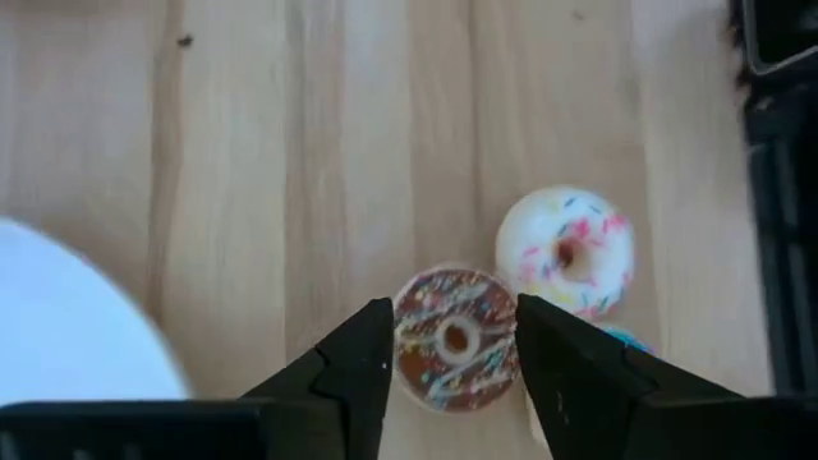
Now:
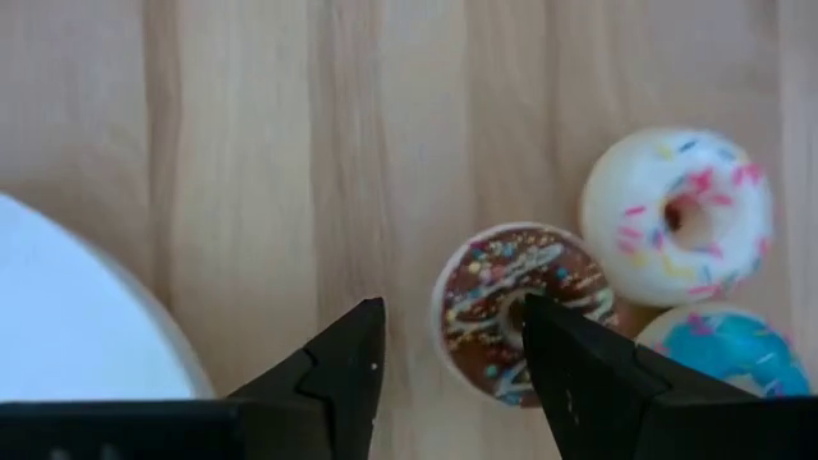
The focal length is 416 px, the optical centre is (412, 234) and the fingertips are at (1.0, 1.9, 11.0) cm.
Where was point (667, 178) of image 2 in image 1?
[555, 226]
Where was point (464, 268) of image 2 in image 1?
[411, 296]
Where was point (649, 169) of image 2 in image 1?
[542, 219]
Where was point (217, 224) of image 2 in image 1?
[205, 259]
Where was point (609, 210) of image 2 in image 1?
[515, 249]
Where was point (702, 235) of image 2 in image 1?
[584, 271]
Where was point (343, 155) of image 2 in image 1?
[310, 204]
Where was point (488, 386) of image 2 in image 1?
[425, 391]
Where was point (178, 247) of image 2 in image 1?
[172, 276]
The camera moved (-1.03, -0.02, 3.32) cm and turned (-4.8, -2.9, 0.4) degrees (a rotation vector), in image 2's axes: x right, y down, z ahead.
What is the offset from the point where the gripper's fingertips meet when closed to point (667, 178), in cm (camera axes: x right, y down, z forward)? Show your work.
In image 1: (555, 226)
Lens distortion: small
Corrected for the turn = (555, 226) rotated by (4.8, 2.9, -0.4) degrees = (580, 189)
Disparity in x = 580 - 667 = -87 px
Pixels from centre = 580 - 412 = 168 px
Depth = (focal length · move right - pixels from centre · move ahead) / disparity = (416 · (-1.03) - 168 · 3.32) / (-87) = (-428.48 - 557.76) / (-87) = -986.24 / (-87) = 11.3 cm
Right of the camera = (x - centre x) · depth / focal length = (667 - 412) · 11.3 / 416 = 6.9 cm
Down from the camera = (y - centre y) · depth / focal length = (178 - 234) · 11.3 / 416 = -1.5 cm
Offset = (right, down, depth) - fingertips = (6.9, -1.5, 11.3) - (1.0, 1.9, 11.0) = (5.9, -3.4, 0.3) cm
Between the fingers? no
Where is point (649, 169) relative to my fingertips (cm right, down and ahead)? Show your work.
In image 1: (542, 219)
Lens distortion: small
Corrected for the turn = (542, 219) rotated by (4.8, 2.9, -0.4) degrees = (566, 182)
Disparity in x = 566 - 649 = -83 px
Pixels from centre = 566 - 412 = 154 px
Depth = (focal length · move right - pixels from centre · move ahead) / disparity = (416 · (-1.03) - 154 · 3.32) / (-83) = (-428.48 - 511.28) / (-83) = -939.76 / (-83) = 11.3 cm
Right of the camera = (x - centre x) · depth / focal length = (649 - 412) · 11.3 / 416 = 6.4 cm
Down from the camera = (y - centre y) · depth / focal length = (169 - 234) · 11.3 / 416 = -1.8 cm
Offset = (right, down, depth) - fingertips = (6.4, -1.8, 11.3) - (1.0, 1.9, 11.0) = (5.4, -3.7, 0.3) cm
Between the fingers? no
